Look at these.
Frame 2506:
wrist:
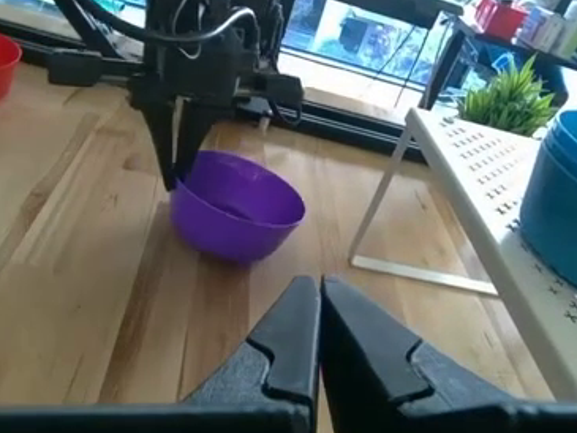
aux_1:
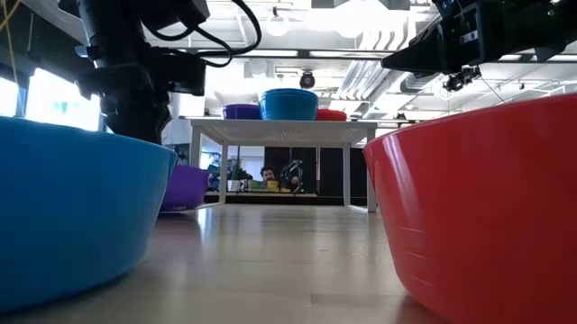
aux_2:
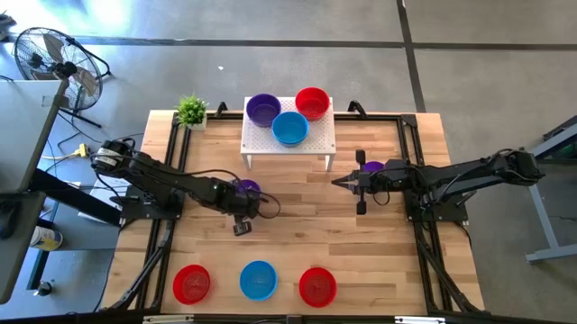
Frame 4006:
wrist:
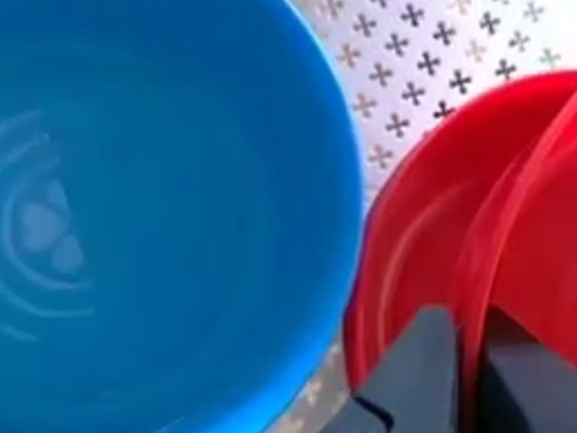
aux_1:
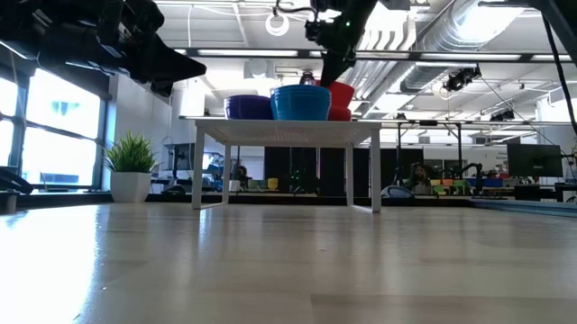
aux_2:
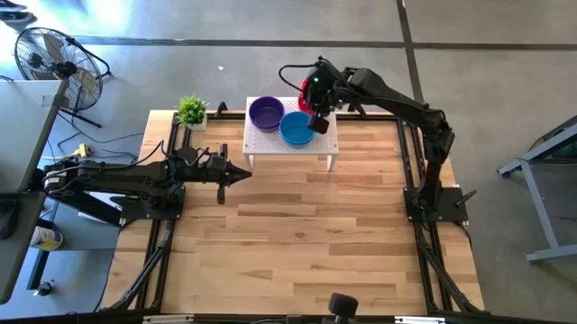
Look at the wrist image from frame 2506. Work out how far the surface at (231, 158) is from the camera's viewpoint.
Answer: 45.7 centimeters
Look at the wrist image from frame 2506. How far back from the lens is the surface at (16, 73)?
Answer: 58.1 centimeters
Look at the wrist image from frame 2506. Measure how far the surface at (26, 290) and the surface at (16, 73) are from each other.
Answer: 35.3 centimeters
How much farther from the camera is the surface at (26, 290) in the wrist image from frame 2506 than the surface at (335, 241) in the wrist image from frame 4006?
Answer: 20.3 centimeters
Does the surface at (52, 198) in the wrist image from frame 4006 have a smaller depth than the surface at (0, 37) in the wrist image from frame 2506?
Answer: Yes
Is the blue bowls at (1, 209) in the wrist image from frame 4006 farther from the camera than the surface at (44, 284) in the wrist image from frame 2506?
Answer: No
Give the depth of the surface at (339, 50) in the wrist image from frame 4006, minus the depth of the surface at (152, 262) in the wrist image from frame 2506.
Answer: -17.9 centimeters
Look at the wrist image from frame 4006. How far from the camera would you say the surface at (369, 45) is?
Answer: 22.1 centimeters
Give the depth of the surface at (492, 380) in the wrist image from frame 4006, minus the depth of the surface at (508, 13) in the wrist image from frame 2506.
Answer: -215.4 centimeters
